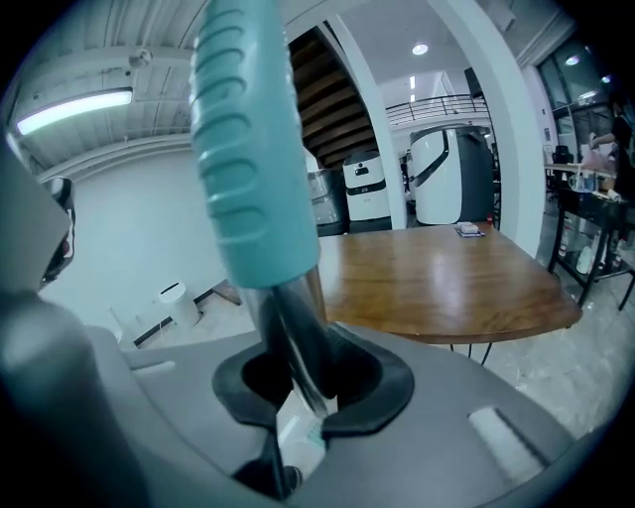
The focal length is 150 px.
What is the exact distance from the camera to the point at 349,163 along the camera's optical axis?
1693 millimetres

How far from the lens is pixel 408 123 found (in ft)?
13.88

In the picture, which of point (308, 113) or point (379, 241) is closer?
point (379, 241)

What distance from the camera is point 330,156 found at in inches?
108.09

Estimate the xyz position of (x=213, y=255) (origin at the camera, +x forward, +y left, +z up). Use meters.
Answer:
(2.363, 1.855, -0.142)

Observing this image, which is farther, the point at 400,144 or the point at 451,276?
the point at 400,144

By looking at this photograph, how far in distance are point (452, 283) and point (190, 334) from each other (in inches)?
91.72

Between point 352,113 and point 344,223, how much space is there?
1677 mm

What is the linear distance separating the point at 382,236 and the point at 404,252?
0.21 metres

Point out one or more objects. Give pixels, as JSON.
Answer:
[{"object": "teal handle sleeve", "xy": [252, 168]}]

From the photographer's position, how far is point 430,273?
13.35 inches

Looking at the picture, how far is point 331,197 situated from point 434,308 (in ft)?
7.05

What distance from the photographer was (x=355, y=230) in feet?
6.42

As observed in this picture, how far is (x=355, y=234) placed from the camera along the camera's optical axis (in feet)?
2.67

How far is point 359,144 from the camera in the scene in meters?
2.39

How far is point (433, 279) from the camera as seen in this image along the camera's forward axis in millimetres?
317

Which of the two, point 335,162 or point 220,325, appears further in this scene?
point 335,162

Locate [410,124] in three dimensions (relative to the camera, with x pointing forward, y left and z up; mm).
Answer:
(4210, -3525, 4697)
